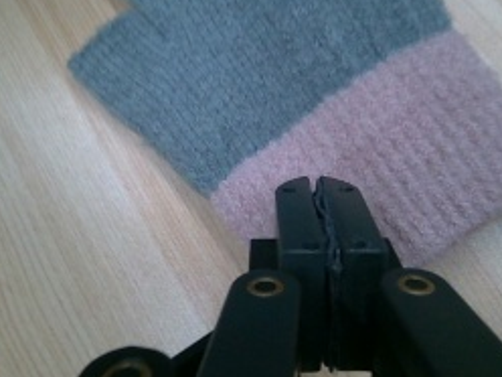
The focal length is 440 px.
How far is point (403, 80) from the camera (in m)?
0.12
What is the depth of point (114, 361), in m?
0.06
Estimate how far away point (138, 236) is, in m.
0.13
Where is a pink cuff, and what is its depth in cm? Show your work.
Pixel: (415, 163)
Edges: (329, 99), (434, 256)
Apparent size = √((434 − 329)² + (256 − 99)²) = 189 px
True size ≈ 5.1 cm
Distance from the camera = focal length × true size ÷ apparent size = 440 × 5.1 ÷ 189 = 11.9 cm
